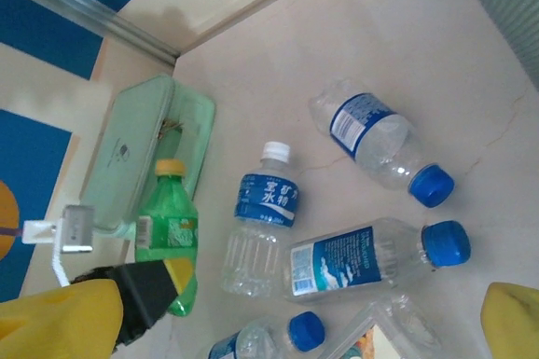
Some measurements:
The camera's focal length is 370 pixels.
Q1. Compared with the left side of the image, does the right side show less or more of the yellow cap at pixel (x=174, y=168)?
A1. less

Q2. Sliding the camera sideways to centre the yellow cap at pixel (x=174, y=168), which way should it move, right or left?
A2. left

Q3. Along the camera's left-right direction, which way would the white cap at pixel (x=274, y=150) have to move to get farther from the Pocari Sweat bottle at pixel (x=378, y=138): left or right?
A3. left

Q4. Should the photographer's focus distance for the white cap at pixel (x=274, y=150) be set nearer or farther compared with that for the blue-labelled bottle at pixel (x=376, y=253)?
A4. farther

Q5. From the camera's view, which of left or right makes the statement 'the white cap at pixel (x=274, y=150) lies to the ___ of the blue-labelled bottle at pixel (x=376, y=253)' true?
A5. left

